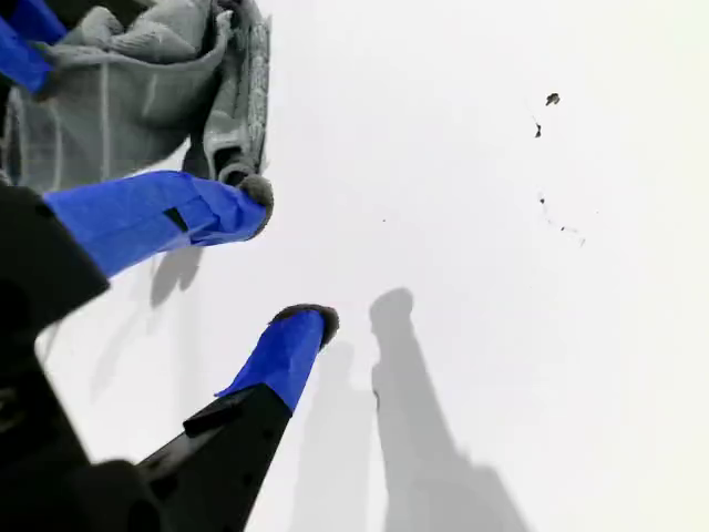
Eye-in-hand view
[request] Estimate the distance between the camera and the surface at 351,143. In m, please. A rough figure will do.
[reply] 0.21
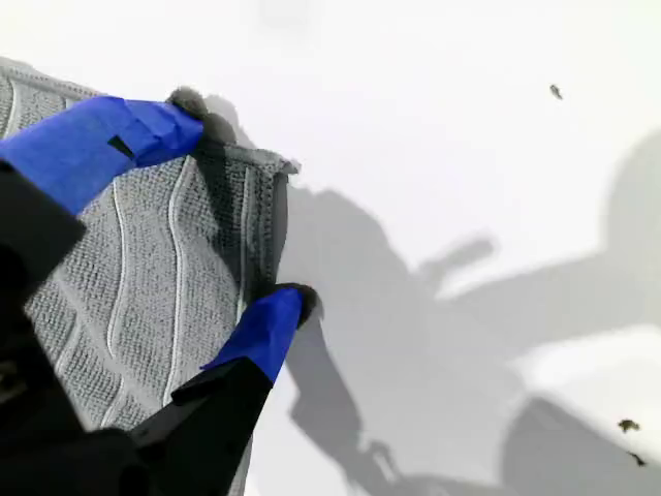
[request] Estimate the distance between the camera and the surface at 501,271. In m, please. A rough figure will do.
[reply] 0.11
